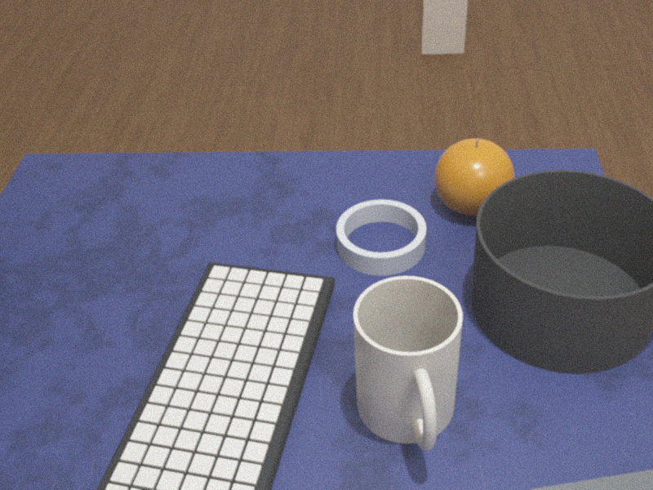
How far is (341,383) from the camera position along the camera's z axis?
2.232 ft

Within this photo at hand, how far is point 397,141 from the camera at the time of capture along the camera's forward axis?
7.558ft

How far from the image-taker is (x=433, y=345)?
25.84 inches

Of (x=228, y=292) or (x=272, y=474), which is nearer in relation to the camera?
(x=272, y=474)

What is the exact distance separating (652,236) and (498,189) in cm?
14.4

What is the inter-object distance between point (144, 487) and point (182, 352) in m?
0.134

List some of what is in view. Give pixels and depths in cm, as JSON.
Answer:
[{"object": "mug", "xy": [402, 375], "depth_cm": 57.5}]

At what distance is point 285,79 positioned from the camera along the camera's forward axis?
102.70 inches

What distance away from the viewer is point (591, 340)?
644 mm

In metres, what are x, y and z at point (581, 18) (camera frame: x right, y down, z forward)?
(0.923, -0.820, 2.829)

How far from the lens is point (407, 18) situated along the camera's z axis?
9.513ft

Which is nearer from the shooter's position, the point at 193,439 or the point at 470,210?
the point at 193,439

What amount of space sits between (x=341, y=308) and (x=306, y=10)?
244.5 centimetres

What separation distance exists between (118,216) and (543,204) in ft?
1.496

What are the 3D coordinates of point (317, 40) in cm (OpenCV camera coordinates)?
(-3.1, -73.4, 280.5)

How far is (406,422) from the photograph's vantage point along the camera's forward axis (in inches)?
24.13

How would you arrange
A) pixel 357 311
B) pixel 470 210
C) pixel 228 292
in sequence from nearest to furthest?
pixel 357 311 < pixel 228 292 < pixel 470 210

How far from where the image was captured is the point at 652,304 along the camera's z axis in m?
0.637
